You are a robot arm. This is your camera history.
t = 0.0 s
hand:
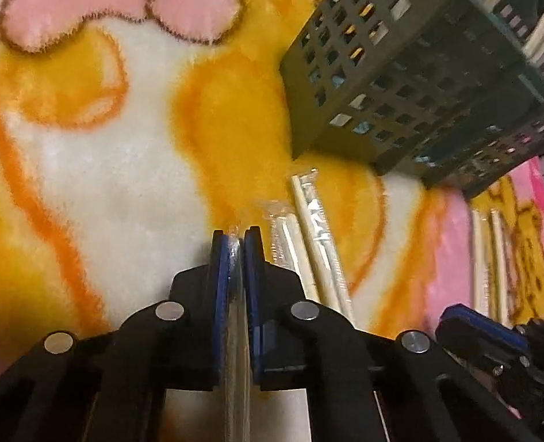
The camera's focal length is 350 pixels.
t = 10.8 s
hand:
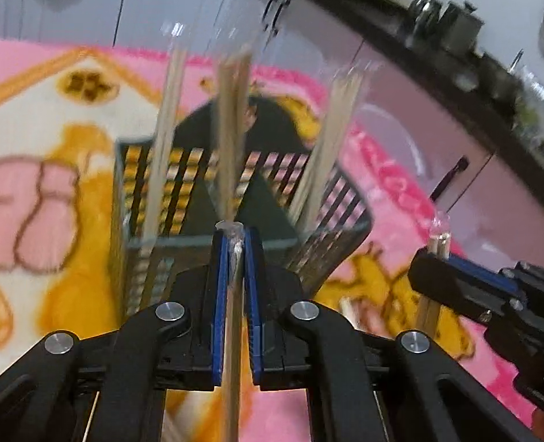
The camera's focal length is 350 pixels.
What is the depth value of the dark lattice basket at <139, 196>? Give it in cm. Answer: 24 cm
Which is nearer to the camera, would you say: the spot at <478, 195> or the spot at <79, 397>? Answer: the spot at <79, 397>
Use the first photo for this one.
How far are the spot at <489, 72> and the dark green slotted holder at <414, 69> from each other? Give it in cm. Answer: 4 cm
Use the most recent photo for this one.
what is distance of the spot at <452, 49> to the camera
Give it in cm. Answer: 90 cm
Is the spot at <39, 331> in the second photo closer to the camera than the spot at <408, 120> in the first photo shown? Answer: nope
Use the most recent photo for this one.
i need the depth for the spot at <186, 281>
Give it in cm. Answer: 10 cm
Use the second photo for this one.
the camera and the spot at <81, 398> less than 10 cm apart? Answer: yep
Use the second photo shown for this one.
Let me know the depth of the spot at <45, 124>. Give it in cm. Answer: 34 cm
